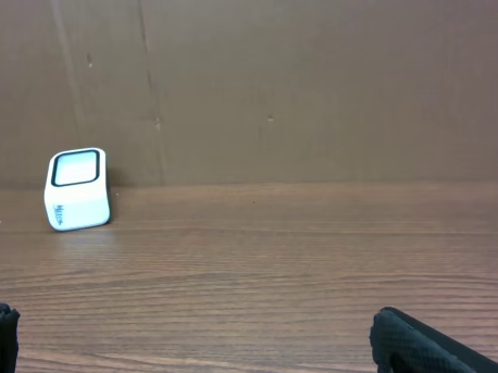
width of the scanner (centimetres) = 9.2
the scanner camera distance (centimetres) = 51.6
